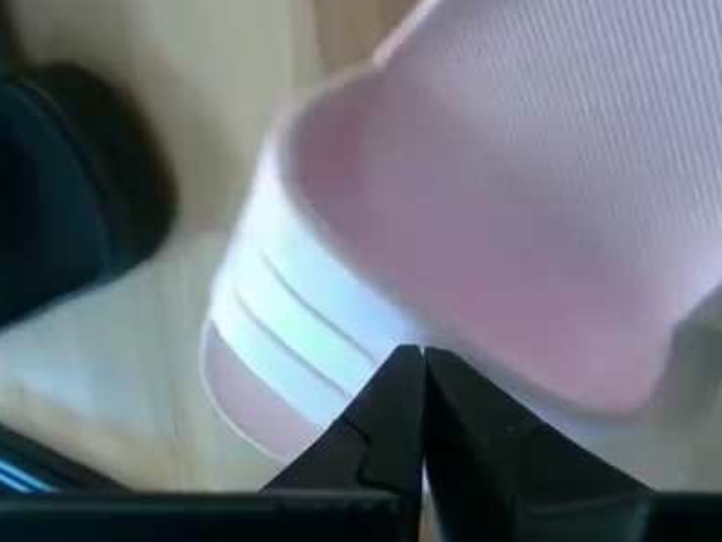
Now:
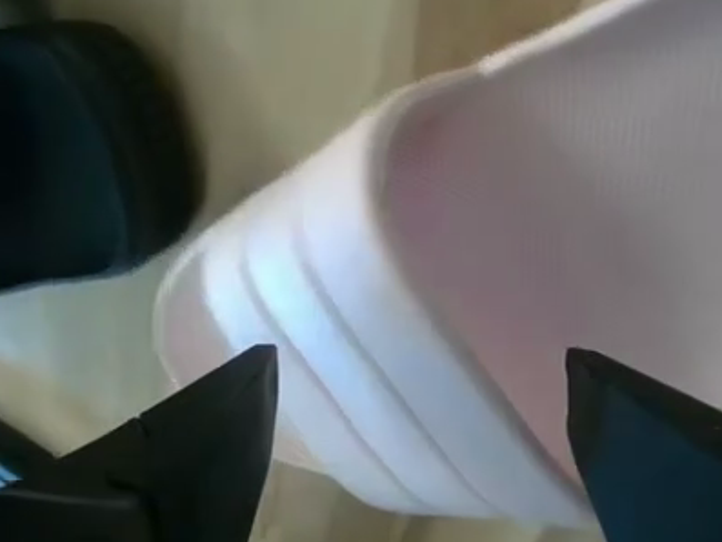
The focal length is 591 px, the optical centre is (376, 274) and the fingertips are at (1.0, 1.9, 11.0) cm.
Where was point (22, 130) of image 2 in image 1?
[15, 168]
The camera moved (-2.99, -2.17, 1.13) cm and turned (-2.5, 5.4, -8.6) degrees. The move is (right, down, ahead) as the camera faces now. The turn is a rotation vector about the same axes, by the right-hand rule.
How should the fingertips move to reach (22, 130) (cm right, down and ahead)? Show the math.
In image 1: (15, 168)
Lens distortion: small
Corrected for the turn = (15, 168) rotated by (2.5, -5.4, 8.6) degrees = (-47, 72)
Shift in x = -47 - 22 = -69 px
Pixels from centre = -47 - 376 = -423 px
Depth = (focal length · move right - pixels from centre · move ahead) / shift = (591 · (-2.99) - (-423) · 1.13) / (-69) = (-1767.09 - (-477.99)) / (-69) = -1289.1 / (-69) = 18.7 cm
Right of the camera = (x - centre x) · depth / focal length = (22 - 376) · 18.7 / 591 = -11.2 cm
Down from the camera = (y - centre y) · depth / focal length = (130 - 274) · 18.7 / 591 = -4.6 cm
Offset = (right, down, depth) - fingertips = (-11.2, -4.6, 18.7) - (1.0, 1.9, 11.0) = (-12.2, -6.5, 7.7) cm
Is that point where the fingertips would close? no
